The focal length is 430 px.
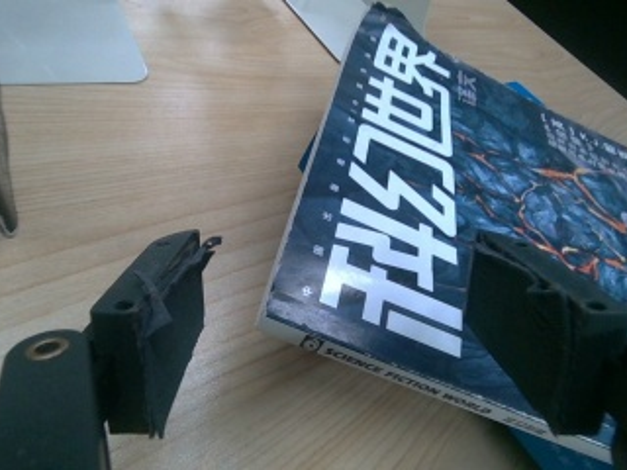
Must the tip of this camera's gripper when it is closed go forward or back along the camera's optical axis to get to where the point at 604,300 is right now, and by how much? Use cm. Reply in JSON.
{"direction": "back", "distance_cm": 4.4}

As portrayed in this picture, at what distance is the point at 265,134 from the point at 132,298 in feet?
0.54

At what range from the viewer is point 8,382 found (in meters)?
0.06

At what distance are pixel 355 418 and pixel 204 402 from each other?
53 mm

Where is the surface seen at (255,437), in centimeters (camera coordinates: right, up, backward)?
(-1.9, -6.5, -13.4)

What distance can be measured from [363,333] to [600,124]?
423 mm

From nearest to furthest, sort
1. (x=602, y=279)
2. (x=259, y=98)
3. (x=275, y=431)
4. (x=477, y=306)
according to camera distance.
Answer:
(x=477, y=306) → (x=275, y=431) → (x=602, y=279) → (x=259, y=98)

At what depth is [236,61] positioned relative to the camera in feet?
0.81

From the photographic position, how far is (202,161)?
0.19 m

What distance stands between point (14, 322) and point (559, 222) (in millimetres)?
199

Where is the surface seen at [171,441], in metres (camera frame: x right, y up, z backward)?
(-0.043, -0.062, -0.124)

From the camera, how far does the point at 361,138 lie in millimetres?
158

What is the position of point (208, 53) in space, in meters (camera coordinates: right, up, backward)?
(-0.061, 0.105, -0.243)

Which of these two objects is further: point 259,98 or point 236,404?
point 259,98

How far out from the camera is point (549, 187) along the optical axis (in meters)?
0.19

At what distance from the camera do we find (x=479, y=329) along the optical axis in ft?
0.35

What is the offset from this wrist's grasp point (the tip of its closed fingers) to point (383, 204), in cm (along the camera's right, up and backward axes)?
(1.9, 1.7, -2.5)

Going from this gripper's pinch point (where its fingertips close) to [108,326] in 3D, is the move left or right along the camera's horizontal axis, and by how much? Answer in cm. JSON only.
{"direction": "left", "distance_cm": 3.5}

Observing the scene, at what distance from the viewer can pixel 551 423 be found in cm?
7.3

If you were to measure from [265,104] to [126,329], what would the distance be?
0.631 feet

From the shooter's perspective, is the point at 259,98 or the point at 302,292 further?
the point at 259,98

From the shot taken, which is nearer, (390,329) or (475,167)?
(390,329)

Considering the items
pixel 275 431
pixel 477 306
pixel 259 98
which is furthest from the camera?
pixel 259 98

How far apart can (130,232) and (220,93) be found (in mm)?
103

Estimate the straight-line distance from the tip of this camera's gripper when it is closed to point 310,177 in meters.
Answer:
0.03

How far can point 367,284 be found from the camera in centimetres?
11.6

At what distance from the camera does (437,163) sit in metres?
0.17
